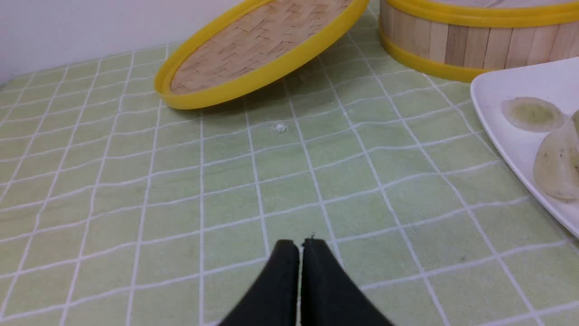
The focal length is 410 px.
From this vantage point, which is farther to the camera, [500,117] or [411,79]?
[411,79]

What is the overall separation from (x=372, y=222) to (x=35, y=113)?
0.43 meters

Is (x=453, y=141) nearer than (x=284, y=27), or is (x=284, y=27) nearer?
(x=453, y=141)

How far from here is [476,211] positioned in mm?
285

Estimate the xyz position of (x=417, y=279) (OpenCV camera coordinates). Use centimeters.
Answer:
(7.8, 6.9, 25.4)

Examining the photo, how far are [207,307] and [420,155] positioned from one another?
202 millimetres

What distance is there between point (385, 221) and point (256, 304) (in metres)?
0.22

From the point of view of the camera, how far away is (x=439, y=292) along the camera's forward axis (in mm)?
245

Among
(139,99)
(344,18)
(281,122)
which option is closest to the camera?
(344,18)

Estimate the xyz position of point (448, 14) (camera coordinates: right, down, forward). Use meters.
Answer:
(0.142, -0.139, 0.371)

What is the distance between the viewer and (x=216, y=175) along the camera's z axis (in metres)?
0.36

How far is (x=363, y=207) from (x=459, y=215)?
66 mm

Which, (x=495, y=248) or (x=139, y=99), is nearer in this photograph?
(x=495, y=248)

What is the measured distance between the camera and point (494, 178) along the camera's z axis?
1.001 feet

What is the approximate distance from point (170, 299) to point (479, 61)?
0.34 metres

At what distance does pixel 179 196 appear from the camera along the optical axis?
1.129 feet

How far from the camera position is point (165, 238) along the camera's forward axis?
0.31m

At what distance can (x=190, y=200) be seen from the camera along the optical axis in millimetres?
338

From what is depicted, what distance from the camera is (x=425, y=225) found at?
11.12 inches

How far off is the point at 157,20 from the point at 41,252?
36.2cm

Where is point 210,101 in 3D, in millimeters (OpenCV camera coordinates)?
(-74, -61, 375)

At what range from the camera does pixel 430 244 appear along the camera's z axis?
27.1cm

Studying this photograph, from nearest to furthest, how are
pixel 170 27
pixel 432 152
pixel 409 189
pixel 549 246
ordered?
1. pixel 549 246
2. pixel 409 189
3. pixel 432 152
4. pixel 170 27
